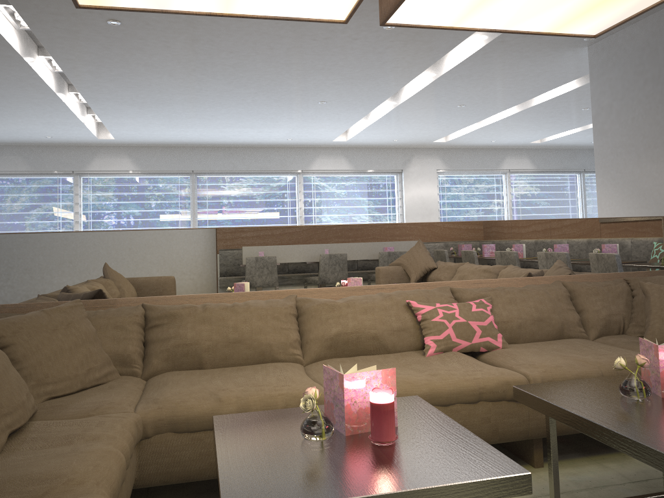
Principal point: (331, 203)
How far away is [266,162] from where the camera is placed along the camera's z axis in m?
9.43

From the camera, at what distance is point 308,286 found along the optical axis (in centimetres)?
292

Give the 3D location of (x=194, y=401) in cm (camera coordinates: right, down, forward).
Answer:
(-48, 68, 198)

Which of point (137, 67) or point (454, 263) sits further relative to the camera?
point (137, 67)

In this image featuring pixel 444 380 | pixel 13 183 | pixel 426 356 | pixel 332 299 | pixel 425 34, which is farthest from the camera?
pixel 13 183

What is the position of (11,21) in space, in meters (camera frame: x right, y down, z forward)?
(-2.43, -1.39, 4.35)

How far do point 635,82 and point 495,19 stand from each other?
234 cm

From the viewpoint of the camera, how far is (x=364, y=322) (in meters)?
2.60

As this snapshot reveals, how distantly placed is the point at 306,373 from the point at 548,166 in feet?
30.5

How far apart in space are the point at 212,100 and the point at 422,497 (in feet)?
18.4

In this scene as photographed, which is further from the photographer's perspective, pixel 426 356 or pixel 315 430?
pixel 426 356

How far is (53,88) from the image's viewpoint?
570 centimetres

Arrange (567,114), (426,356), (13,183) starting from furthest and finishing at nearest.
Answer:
(13,183), (567,114), (426,356)

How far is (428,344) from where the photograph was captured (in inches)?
101

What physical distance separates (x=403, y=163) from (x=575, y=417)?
847cm

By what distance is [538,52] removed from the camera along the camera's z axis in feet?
16.4

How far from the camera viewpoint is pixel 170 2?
2312mm

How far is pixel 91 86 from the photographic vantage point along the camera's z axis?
559 centimetres

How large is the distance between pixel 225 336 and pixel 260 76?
3470mm

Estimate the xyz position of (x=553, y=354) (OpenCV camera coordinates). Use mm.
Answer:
(963, 655, 2493)

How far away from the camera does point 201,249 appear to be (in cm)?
281

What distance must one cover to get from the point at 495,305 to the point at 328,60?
2942 millimetres

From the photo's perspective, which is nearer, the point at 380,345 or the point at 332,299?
the point at 380,345
